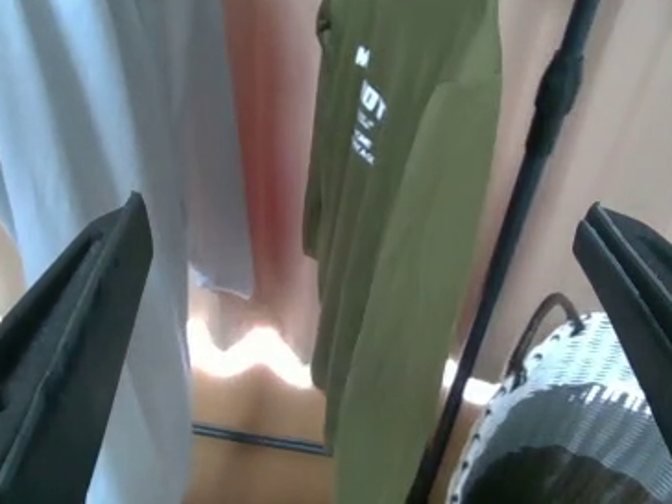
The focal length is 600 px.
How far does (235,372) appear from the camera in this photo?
1150mm

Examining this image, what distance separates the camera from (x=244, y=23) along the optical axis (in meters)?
0.78

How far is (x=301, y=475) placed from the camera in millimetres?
1024

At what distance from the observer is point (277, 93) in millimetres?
845

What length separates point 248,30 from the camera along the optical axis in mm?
787

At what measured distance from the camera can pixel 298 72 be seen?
2.683 ft

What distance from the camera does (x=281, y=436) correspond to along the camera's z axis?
1.07 metres

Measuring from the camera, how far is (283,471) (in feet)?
3.36

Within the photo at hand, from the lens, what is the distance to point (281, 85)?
83.6 cm
